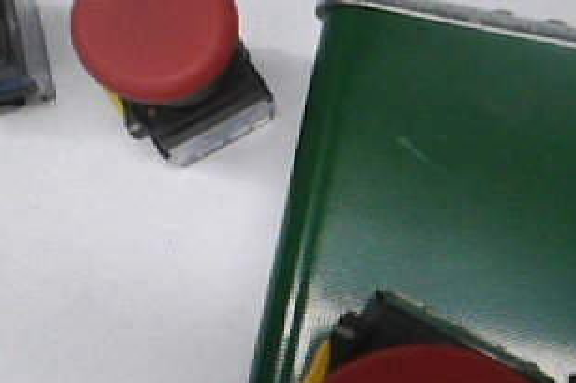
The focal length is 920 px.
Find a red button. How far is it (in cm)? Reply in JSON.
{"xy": [152, 12], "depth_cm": 21.7}
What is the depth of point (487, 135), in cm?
22.2
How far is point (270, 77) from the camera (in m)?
0.293
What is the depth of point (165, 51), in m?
0.215
